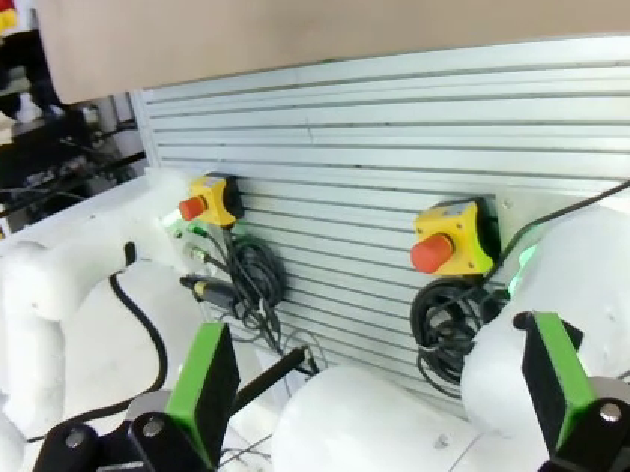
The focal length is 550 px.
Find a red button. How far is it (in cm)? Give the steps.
Pixel: (433, 250)
Edges: (414, 262), (452, 244)
Size in the image = √((452 − 414)² + (262 − 244)²) = 42 px
Physical size ≈ 4.7 cm
Distance from the camera = focal length × physical size / size in the image = 550 × 4.7 / 42 = 61.5 cm
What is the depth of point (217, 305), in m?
1.158
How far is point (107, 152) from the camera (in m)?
2.987
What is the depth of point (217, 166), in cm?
97.1
